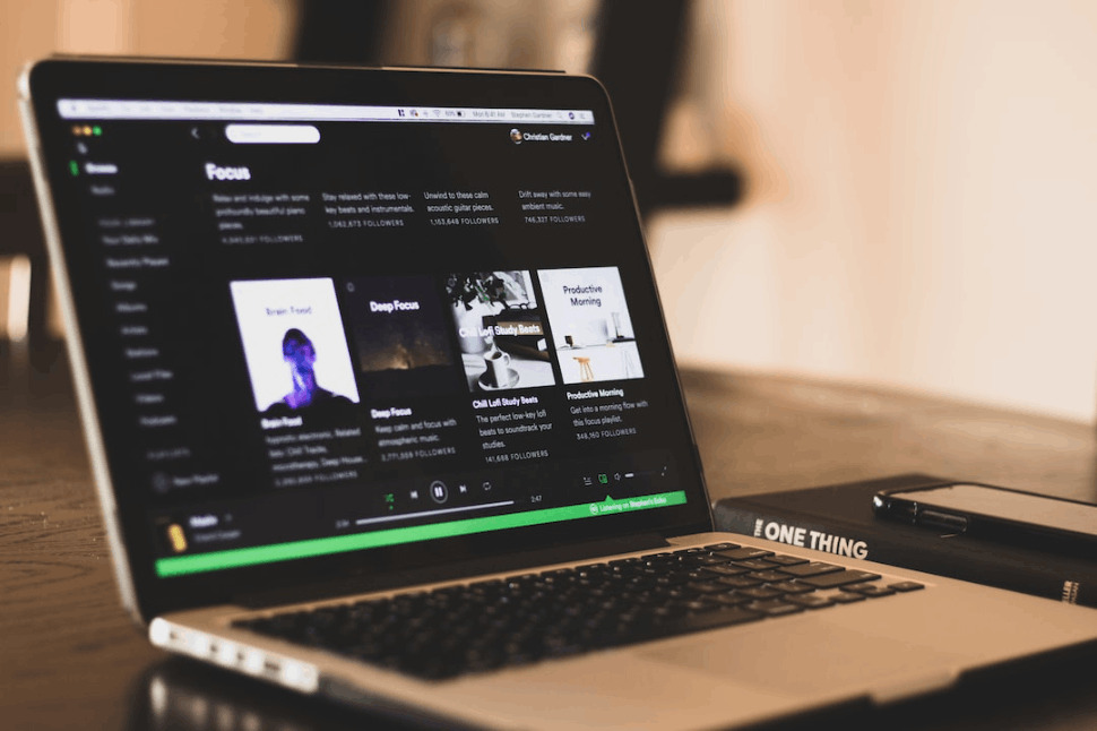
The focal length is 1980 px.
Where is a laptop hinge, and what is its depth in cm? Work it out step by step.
Position in the image: (449, 570)
Opposite edges: (232, 601), (663, 540)
Apparent span = √((663 - 232)² + (601 - 540)²) = 435 px
Actual span ≈ 17.5 cm
Distance = focal length · actual span / apparent span = 1980 · 17.5 / 435 = 79.7 cm
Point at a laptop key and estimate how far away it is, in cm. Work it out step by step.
Position in the image: (838, 578)
Opposite edges: (800, 582), (879, 575)
Apparent span = √((879 - 800)² + (582 - 575)²) = 79 px
Actual span ≈ 3.2 cm
Distance = focal length · actual span / apparent span = 1980 · 3.2 / 79 = 80.2 cm
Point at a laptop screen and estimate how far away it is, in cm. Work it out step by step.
Position in the image: (362, 314)
Opposite edges: (63, 241), (674, 386)
Apparent span = √((674 - 63)² + (386 - 241)²) = 628 px
Actual span ≈ 26.1 cm
Distance = focal length · actual span / apparent span = 1980 · 26.1 / 628 = 82.3 cm
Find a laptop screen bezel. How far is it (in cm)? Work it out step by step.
Position in the image: (351, 94)
Opposite edges: (102, 60), (582, 541)
Apparent span = √((582 - 102)² + (541 - 60)²) = 680 px
Actual span ≈ 28.2 cm
Distance = focal length · actual span / apparent span = 1980 · 28.2 / 680 = 82.1 cm
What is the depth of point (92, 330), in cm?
75.4
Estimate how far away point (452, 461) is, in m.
0.827
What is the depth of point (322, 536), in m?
0.779
